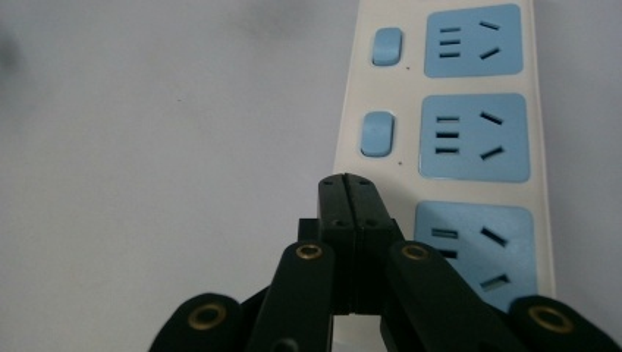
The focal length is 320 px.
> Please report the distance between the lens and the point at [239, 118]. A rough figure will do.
About 18 centimeters
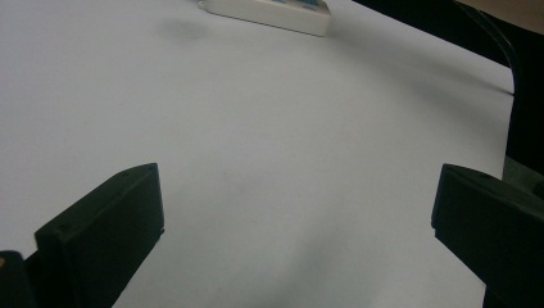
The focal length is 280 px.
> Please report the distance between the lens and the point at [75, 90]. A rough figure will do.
About 21 centimeters
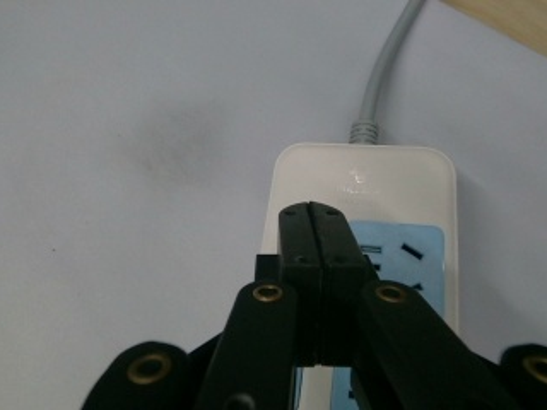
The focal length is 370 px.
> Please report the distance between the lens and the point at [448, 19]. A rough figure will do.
About 20 centimeters
